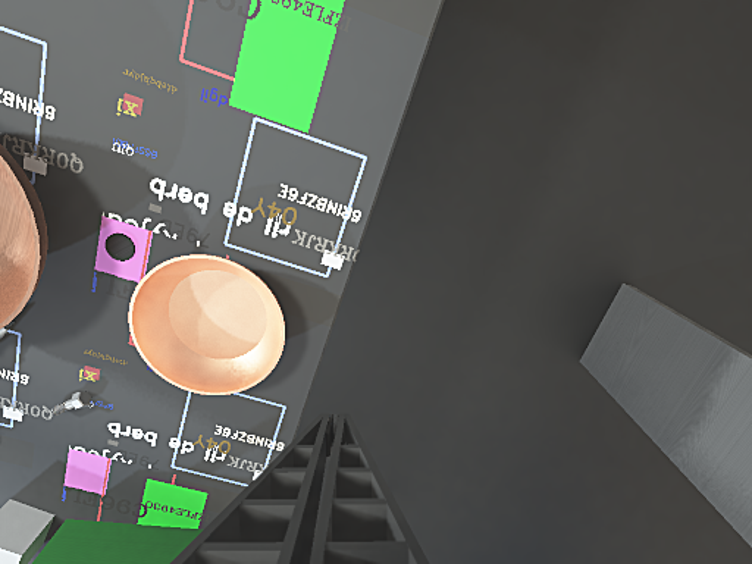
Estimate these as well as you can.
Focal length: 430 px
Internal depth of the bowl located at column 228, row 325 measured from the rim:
2.3 centimeters
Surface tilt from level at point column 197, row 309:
0 degrees
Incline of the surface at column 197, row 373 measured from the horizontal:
54 degrees
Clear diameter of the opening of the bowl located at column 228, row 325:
10.9 centimeters
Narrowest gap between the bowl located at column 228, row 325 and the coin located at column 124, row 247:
3.1 centimeters
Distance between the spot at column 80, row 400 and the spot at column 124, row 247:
13.9 centimeters
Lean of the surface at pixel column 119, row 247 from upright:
90 degrees
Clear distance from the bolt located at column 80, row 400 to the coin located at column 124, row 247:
12.4 centimeters
